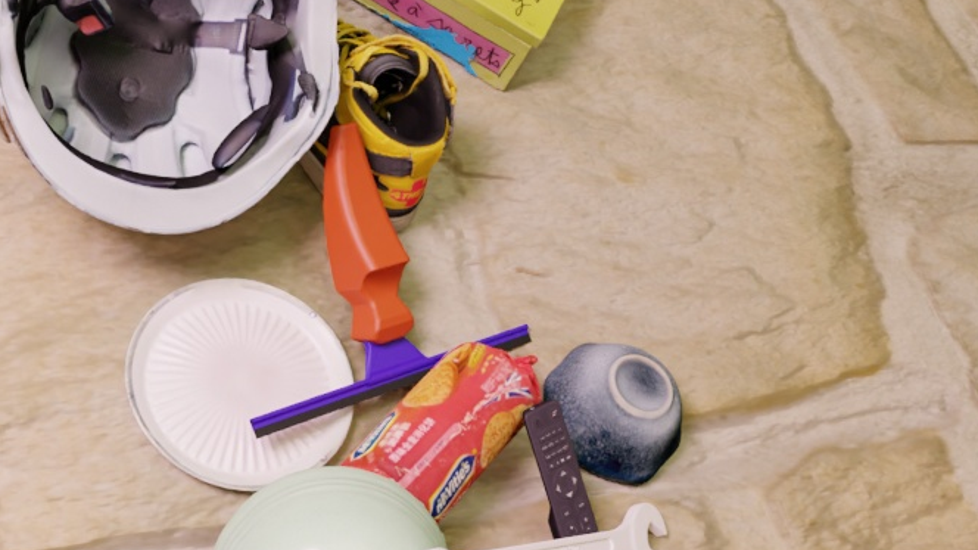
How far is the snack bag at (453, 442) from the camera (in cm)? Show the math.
Edges: (535, 357), (409, 493)
Real span ≈ 12.3 cm
Apparent span = √((535 - 409)² + (493 - 357)²) = 185 px
Focal length ≈ 1350 px
Depth = focal length × real span / apparent span = 1350 × 12.3 / 185 = 89.8 cm
